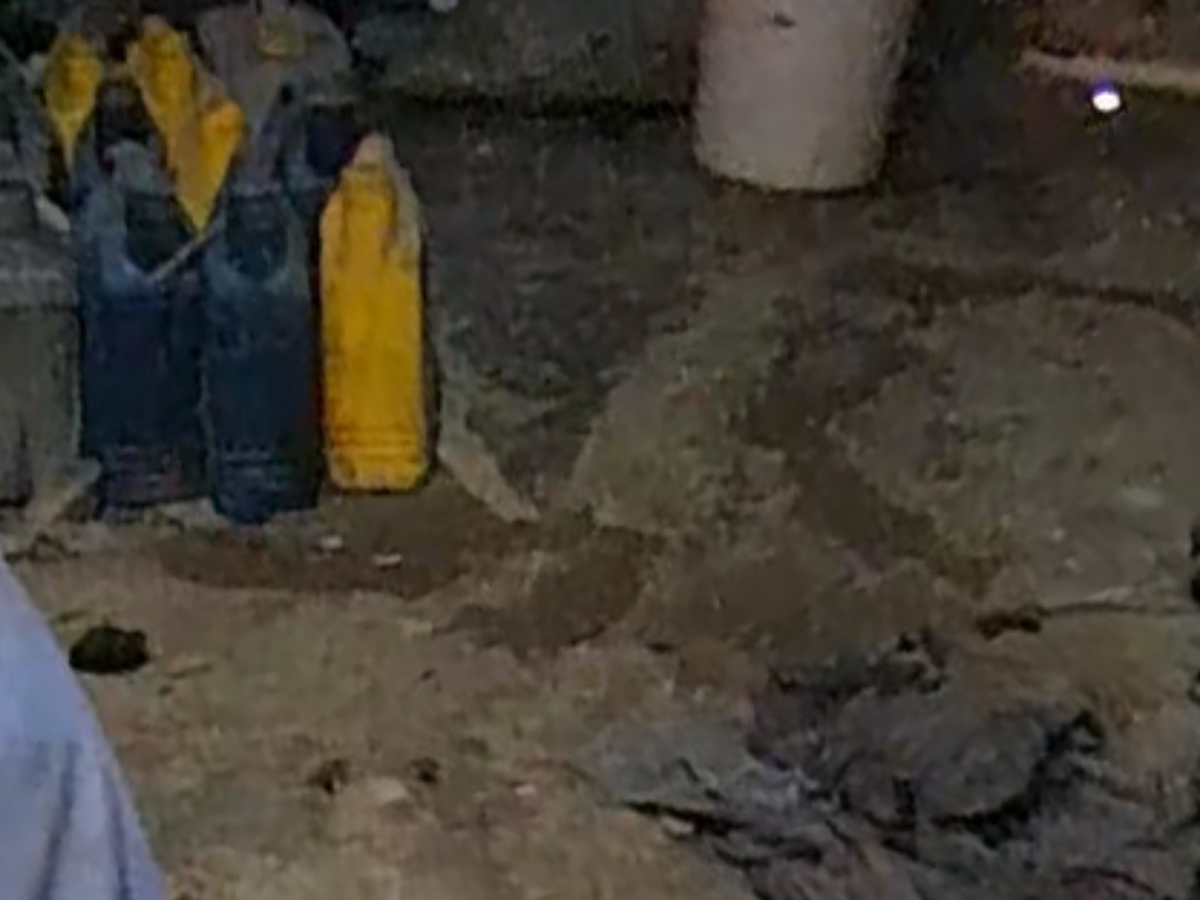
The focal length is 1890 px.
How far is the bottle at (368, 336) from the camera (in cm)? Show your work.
Edge pixels: (370, 133), (379, 493)
Actual span ~ 32.5 cm
Span in pixels = sqrt((379 - 370)**2 + (493 - 133)**2) = 360 px
Depth = focal length * actual span / span in pixels = 1890 * 32.5 / 360 = 170.6 cm
